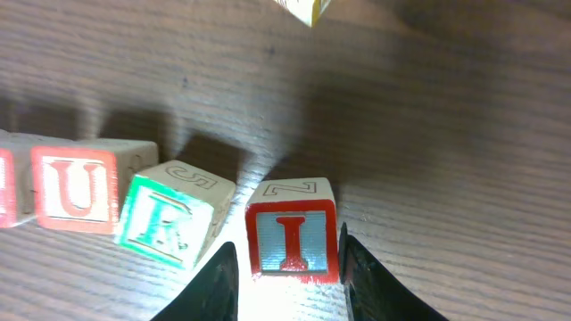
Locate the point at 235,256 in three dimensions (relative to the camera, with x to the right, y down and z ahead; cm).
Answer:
(-1.5, 3.1, 9.1)

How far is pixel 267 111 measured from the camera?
12.0cm

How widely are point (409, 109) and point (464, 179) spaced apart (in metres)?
0.037

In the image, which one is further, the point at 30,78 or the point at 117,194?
the point at 30,78

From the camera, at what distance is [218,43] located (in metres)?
0.117

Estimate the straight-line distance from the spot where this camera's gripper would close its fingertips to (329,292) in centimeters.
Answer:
4.9

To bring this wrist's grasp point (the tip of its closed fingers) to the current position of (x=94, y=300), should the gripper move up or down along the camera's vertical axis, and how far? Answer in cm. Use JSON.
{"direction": "down", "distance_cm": 3.5}

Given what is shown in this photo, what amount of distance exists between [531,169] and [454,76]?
0.160 feet

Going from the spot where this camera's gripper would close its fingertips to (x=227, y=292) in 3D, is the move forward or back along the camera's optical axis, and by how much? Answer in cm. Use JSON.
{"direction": "back", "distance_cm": 1.7}

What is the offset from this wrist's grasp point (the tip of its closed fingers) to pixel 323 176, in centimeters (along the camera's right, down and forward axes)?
(1.7, -2.7, 2.7)

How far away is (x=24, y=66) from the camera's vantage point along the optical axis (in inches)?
4.95

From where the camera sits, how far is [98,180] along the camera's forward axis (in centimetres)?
9.9

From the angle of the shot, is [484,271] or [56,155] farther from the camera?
[484,271]

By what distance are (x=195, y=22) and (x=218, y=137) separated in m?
0.047

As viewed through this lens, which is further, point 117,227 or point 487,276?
point 487,276

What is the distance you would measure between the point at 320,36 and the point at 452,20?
0.050m

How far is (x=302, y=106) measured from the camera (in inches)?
4.65

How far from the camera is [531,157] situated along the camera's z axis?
11.3 centimetres

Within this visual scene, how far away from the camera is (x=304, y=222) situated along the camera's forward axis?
0.089m

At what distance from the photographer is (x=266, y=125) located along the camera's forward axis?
0.395ft

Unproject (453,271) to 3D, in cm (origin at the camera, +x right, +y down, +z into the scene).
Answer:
(7.4, 4.8, 12.4)

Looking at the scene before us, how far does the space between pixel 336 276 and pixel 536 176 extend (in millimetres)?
93

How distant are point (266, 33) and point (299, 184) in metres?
0.061

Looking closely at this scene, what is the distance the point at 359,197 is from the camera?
4.80 inches

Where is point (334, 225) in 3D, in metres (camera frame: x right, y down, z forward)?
(0.016, 0.020, 0.089)
